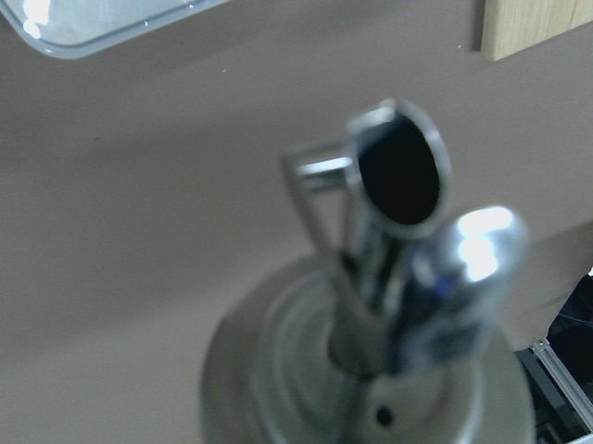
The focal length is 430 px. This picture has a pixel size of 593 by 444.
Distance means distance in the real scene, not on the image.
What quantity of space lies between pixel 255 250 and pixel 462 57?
0.253 metres

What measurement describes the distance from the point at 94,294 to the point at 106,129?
190mm

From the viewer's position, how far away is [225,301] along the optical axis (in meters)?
0.487

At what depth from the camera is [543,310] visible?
2.975 feet

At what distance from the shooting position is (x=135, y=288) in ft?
1.374

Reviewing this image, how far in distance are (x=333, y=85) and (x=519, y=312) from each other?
748mm

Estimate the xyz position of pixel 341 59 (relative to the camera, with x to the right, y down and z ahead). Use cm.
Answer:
(3.1, -11.3, 30.1)

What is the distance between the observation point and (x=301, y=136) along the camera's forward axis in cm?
34.1

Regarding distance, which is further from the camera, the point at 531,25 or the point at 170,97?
the point at 531,25

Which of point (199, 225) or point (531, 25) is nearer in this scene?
point (531, 25)

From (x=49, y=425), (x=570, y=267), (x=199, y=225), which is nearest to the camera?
(x=199, y=225)

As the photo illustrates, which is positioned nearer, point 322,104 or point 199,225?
point 322,104

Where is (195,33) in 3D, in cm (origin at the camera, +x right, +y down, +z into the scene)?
(-6.1, -11.2, 25.6)

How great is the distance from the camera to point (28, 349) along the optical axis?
43.8 centimetres

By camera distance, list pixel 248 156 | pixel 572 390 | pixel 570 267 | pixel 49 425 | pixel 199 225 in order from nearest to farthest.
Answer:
pixel 248 156 < pixel 199 225 < pixel 49 425 < pixel 570 267 < pixel 572 390

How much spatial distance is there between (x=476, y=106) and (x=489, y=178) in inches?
4.69

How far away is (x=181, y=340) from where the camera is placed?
0.523 metres

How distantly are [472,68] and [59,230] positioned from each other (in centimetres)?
35.2

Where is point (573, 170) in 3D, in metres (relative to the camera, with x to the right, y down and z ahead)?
(0.331, -0.060, 0.513)

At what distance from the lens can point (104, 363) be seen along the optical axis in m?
0.506

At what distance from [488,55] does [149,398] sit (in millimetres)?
600

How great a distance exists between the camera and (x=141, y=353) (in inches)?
20.33

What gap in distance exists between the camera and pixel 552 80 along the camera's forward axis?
385mm
